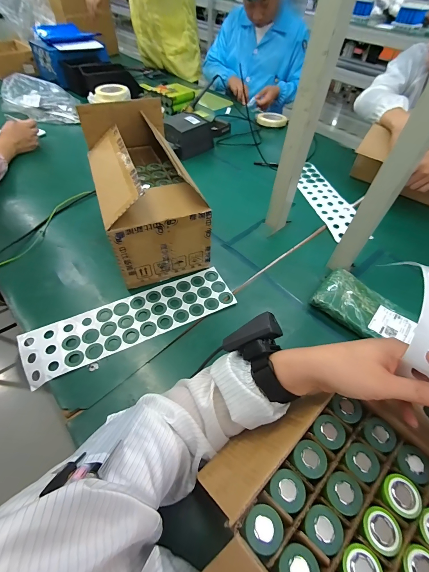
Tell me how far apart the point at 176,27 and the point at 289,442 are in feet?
6.43

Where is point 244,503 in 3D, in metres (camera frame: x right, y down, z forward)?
(0.027, 0.197, 0.244)

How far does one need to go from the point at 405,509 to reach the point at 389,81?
115.8 cm

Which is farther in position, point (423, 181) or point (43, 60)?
point (43, 60)

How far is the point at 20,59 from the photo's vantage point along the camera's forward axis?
1.44 m

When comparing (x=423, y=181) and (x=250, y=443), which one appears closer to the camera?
(x=250, y=443)

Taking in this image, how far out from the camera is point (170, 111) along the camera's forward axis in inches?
46.84

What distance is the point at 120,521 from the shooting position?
0.682ft

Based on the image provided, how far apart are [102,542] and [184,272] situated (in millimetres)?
461

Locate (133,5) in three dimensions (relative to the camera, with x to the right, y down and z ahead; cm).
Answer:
(-42.9, -148.2, 142.8)

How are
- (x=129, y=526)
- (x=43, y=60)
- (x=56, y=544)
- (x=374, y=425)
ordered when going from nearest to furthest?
(x=56, y=544) < (x=129, y=526) < (x=374, y=425) < (x=43, y=60)

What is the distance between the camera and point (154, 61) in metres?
1.55

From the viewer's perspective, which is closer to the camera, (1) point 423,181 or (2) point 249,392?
(2) point 249,392

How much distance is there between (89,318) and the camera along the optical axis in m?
0.54

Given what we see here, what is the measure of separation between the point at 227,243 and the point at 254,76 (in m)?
1.18

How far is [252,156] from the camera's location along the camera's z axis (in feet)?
3.25

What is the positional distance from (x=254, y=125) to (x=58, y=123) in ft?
2.75

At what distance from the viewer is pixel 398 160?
418 millimetres

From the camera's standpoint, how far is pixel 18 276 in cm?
61.1

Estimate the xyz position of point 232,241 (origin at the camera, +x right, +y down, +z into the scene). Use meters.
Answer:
(0.045, -0.114, 0.688)

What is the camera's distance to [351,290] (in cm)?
55.5

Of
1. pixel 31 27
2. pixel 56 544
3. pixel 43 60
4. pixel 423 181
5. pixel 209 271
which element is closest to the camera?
pixel 56 544

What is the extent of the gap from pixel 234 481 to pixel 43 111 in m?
1.46
